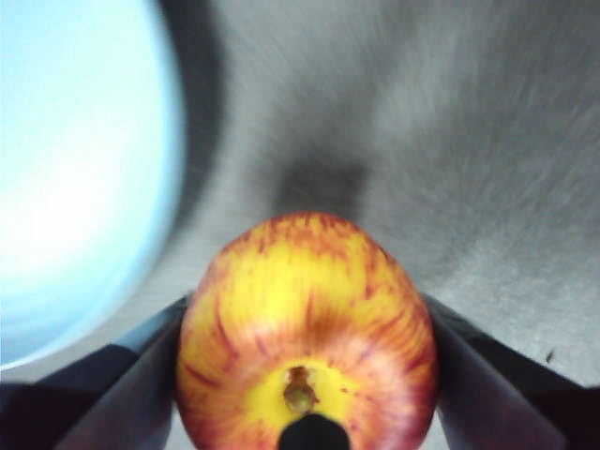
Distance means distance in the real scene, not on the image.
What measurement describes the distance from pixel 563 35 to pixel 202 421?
165 mm

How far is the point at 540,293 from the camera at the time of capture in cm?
17.1

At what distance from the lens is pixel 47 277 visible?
17.0cm

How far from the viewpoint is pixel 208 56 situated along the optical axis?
15.1 cm

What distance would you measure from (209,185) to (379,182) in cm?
6.5

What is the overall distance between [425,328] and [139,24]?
0.439ft

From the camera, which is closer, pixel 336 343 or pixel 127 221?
pixel 336 343

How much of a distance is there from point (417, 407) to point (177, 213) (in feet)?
0.374

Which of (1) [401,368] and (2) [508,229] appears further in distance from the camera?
(2) [508,229]

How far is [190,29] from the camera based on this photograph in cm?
14.9

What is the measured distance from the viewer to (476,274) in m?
0.170

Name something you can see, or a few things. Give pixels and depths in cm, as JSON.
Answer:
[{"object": "blue plate", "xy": [76, 168], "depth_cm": 16.0}, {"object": "apple", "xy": [306, 309], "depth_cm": 8.6}]

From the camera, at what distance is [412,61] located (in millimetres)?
151

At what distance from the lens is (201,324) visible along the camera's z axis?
92mm

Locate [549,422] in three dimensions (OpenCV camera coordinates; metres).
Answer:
(0.041, 0.034, 0.072)

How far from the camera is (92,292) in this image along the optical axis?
16.3 cm

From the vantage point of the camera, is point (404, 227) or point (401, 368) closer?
point (401, 368)

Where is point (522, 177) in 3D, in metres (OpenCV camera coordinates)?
(0.081, -0.017, 0.161)
